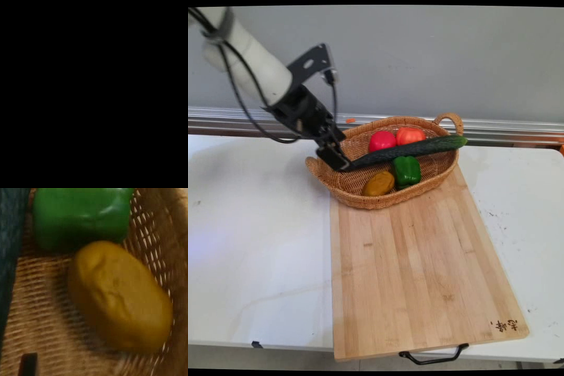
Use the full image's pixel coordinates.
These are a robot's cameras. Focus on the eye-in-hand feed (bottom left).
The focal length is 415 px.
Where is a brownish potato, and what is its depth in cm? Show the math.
Position in the image: (120, 296)
Endpoints: (78, 251), (161, 346)
Size in the image = √((161 - 78)² + (346 - 251)²) = 126 px
True size ≈ 9.3 cm
Distance = focal length · true size / size in the image = 415 · 9.3 / 126 = 30.6 cm
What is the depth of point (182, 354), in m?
0.300
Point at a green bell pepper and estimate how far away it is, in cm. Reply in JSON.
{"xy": [83, 199], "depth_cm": 31.6}
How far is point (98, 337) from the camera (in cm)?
35.1
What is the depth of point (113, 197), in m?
0.316
